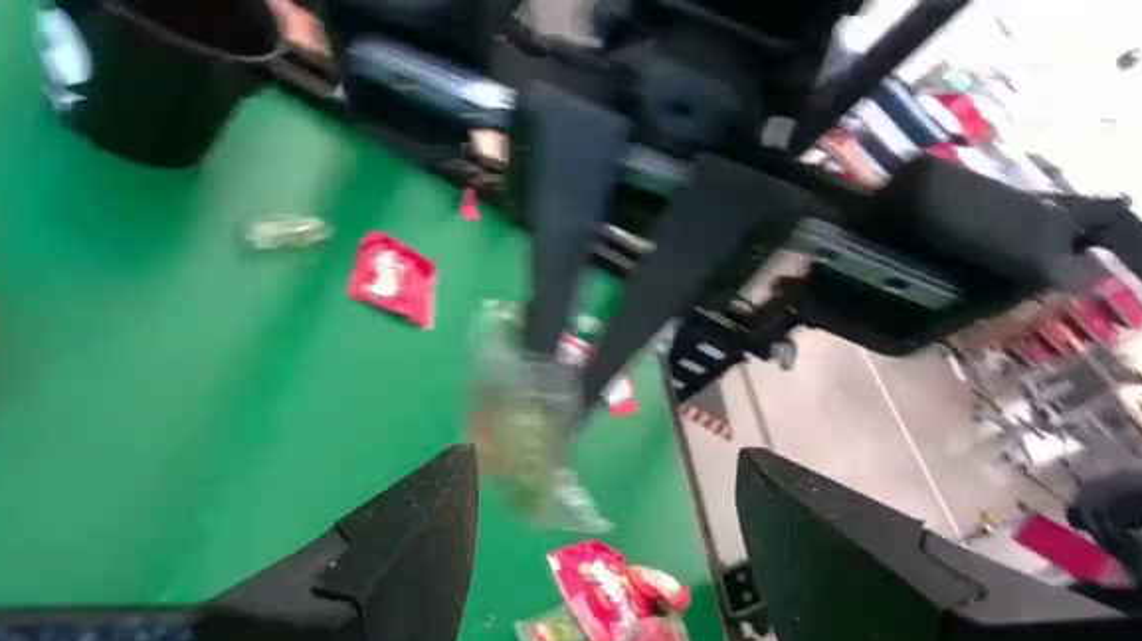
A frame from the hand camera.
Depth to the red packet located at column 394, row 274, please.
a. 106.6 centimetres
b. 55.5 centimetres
b.

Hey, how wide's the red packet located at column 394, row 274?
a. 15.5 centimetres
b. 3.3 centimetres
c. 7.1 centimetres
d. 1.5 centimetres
c.

